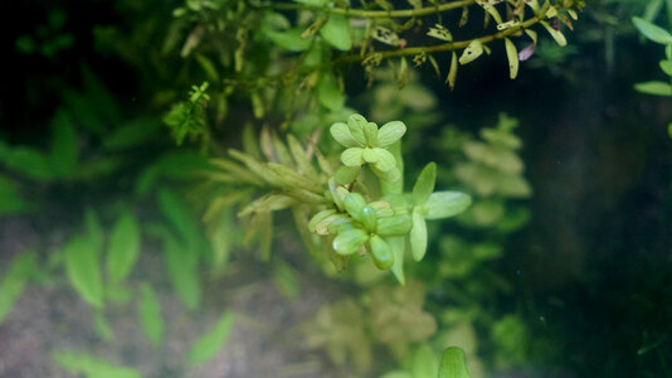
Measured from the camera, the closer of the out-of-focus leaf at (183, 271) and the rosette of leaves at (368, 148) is the rosette of leaves.
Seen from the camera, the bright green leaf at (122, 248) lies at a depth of 32.7cm.
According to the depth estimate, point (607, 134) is 30.5cm from the camera.
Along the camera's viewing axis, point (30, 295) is 35.0cm out.
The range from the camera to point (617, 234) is 30.6cm.
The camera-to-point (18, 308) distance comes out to 34.7cm.
